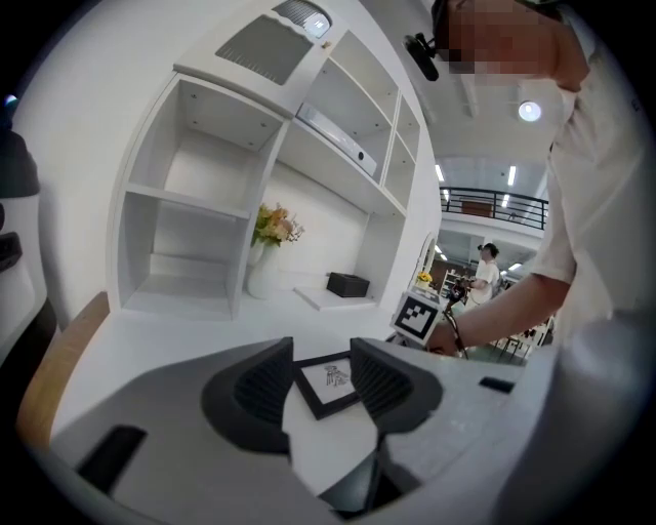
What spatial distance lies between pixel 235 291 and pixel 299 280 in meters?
0.398

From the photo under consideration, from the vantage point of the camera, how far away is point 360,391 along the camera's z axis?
3.61 inches

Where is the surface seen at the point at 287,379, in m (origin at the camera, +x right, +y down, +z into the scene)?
(-0.029, 0.087, 0.095)

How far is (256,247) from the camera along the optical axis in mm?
546

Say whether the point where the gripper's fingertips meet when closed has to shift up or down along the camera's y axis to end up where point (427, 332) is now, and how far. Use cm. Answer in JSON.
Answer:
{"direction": "down", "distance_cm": 5.3}

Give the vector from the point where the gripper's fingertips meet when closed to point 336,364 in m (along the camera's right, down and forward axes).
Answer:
(0.011, 0.158, 0.171)

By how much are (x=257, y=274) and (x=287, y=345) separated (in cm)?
43.7

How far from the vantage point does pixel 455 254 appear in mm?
4466

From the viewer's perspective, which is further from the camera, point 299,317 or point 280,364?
point 299,317

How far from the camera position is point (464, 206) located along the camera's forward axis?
3.359 meters

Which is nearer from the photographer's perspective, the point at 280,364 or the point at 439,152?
the point at 280,364

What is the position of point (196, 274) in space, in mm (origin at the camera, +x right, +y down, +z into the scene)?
(-443, 43, 429)

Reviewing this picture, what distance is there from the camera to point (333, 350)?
34.6 centimetres

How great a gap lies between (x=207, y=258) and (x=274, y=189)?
1.149 feet

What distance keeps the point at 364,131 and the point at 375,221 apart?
49.1 centimetres

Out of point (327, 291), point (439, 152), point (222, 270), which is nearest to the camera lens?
point (222, 270)

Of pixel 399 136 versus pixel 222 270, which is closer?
pixel 222 270

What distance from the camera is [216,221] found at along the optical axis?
0.444 meters

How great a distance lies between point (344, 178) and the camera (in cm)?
55.0

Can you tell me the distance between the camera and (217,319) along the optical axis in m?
0.308

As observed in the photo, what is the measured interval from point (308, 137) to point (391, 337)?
52.5 cm

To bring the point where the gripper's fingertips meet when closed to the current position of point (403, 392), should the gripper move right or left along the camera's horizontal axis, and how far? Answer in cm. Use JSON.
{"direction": "right", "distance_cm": 2.9}

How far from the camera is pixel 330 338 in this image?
1.283 ft

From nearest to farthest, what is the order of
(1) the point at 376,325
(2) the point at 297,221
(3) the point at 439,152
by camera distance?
(1) the point at 376,325, (2) the point at 297,221, (3) the point at 439,152

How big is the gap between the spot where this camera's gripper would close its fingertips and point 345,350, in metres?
0.302

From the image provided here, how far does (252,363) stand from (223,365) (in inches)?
0.58

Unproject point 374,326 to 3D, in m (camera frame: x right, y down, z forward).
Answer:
(0.177, 0.246, 0.543)
